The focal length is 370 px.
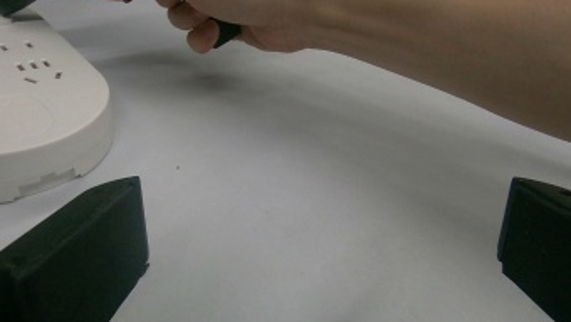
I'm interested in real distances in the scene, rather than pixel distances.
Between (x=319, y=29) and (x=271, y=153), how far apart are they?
0.084 metres

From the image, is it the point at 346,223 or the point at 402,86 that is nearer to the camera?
the point at 346,223

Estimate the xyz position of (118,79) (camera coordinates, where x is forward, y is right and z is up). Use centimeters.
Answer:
(26.6, -12.2, 5.9)

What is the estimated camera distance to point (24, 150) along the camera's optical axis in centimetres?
16.1

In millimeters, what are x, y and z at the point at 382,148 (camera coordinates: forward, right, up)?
(275, 73, 9)

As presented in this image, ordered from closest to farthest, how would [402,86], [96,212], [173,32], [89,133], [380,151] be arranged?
[96,212] → [89,133] → [380,151] → [173,32] → [402,86]

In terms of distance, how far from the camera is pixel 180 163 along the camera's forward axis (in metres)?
0.217

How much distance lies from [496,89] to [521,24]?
0.113ft

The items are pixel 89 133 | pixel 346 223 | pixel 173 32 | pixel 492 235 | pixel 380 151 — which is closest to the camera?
pixel 89 133

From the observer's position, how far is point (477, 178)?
0.275 meters

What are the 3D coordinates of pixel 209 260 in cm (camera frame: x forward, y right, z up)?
(17.3, -3.6, -4.8)

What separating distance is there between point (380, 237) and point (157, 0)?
214 millimetres

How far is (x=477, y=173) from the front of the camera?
28.0 centimetres

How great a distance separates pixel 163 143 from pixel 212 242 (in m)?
0.079

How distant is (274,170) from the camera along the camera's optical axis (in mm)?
231

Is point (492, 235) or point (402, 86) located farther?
point (402, 86)

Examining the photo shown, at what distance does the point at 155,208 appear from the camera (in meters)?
0.189

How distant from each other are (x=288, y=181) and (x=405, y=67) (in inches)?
3.92

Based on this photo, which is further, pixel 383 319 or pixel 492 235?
pixel 492 235

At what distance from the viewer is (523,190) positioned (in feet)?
0.266

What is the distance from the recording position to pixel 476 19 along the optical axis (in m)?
0.189

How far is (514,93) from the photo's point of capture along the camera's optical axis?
0.194 metres

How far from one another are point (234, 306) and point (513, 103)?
181 mm
